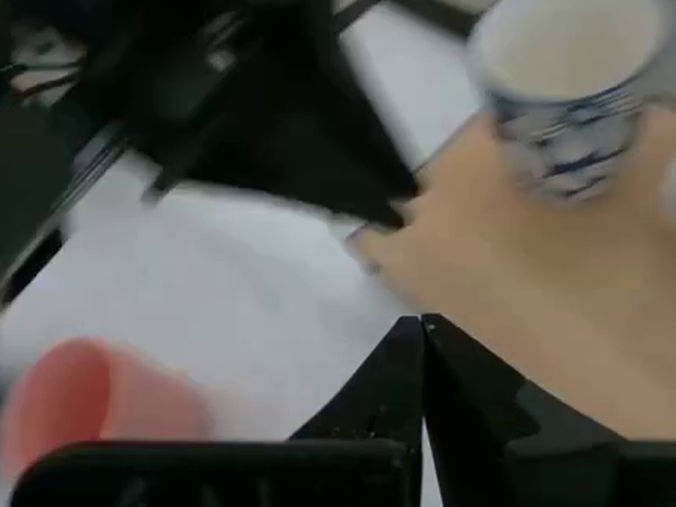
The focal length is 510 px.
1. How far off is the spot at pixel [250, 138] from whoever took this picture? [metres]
Seen from the camera, the spot at pixel [250, 138] lies at a depth of 0.15m.
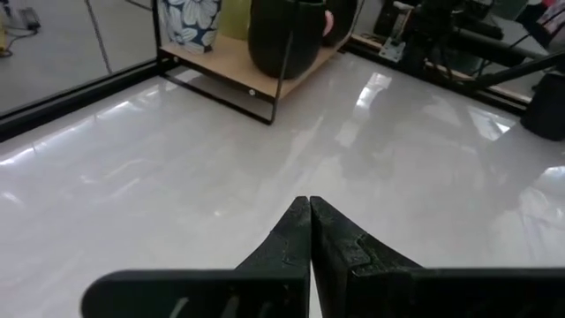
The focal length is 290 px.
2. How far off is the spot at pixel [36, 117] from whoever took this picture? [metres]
Seen from the camera, the spot at pixel [36, 117] lies at a depth of 0.31m.
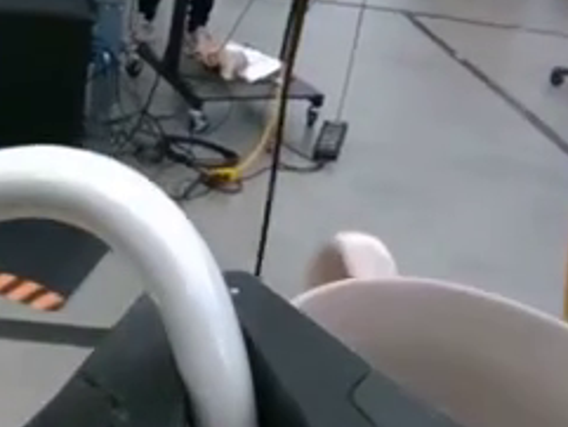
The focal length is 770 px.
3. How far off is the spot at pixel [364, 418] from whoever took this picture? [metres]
Seen from the camera, the spot at pixel [364, 418] lies at a depth of 0.07m.
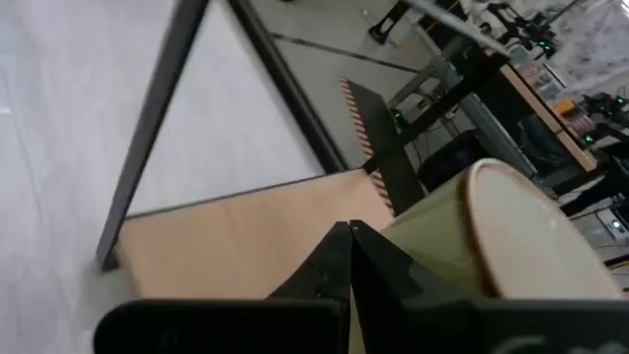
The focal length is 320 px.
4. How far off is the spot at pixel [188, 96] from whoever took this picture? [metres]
Seen from the camera, the spot at pixel [188, 96] lies at a depth of 0.27m.
